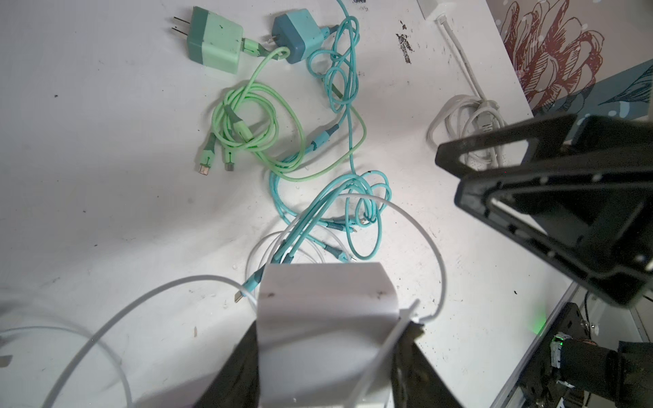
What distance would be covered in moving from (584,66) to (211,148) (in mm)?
679

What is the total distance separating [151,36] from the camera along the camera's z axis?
0.219m

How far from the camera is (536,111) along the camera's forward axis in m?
0.526

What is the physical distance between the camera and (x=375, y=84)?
32.1 centimetres

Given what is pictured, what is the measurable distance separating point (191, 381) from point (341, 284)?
192 millimetres

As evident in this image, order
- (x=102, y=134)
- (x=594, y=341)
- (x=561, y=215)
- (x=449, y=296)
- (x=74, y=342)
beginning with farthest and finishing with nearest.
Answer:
1. (x=594, y=341)
2. (x=449, y=296)
3. (x=102, y=134)
4. (x=74, y=342)
5. (x=561, y=215)

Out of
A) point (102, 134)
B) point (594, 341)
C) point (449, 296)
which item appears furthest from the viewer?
point (594, 341)

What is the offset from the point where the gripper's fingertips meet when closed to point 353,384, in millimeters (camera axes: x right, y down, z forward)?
(11, 13, -10)

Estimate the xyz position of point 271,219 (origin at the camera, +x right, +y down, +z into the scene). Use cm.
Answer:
(-5.5, 2.0, 23.6)

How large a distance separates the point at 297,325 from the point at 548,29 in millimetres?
704

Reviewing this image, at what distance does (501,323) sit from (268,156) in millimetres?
404

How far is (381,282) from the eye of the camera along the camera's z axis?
88mm

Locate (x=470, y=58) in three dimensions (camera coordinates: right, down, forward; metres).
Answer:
(0.265, -0.240, 0.419)

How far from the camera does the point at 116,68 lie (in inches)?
8.01

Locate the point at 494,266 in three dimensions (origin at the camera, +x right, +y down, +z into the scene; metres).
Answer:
(0.264, 0.098, 0.358)

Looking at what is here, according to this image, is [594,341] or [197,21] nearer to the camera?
[197,21]

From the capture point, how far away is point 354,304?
80mm

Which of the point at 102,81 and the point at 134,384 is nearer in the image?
the point at 134,384

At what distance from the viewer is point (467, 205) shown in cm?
11.4

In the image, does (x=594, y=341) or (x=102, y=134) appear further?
(x=594, y=341)

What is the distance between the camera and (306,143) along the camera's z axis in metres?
0.266

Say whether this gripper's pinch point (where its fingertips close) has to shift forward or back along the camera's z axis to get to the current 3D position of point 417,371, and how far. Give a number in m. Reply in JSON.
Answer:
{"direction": "back", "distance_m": 0.027}

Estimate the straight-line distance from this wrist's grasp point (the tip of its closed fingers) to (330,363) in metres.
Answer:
0.014

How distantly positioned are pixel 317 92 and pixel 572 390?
0.552 meters

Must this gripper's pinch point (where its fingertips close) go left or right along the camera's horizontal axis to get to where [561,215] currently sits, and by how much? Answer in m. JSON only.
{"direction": "right", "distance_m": 0.148}

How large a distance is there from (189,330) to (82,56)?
23.8cm

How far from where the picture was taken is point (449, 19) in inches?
16.27
